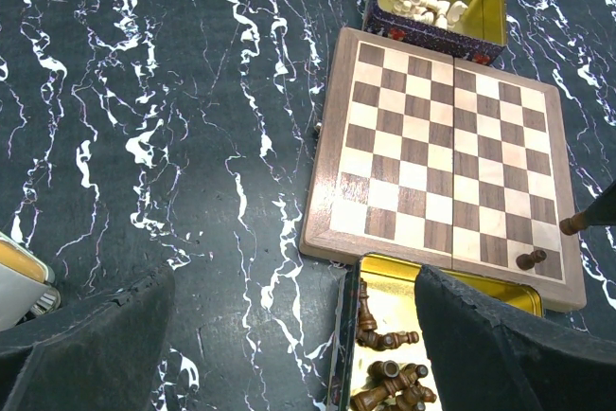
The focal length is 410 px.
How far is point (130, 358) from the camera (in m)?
0.109
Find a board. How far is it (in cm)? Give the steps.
Pixel: (442, 186)
Endpoints: (319, 139), (571, 195)
Size in the image = sqrt((571 - 319)^2 + (195 - 139)^2) = 258 px
True size: about 28.6 cm
Distance = focal length * true size / size in the image = 410 * 28.6 / 258 = 45.4 cm
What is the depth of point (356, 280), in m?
0.338
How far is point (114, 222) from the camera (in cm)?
37.0
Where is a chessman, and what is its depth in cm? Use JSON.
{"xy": [378, 342], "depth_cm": 35.2}
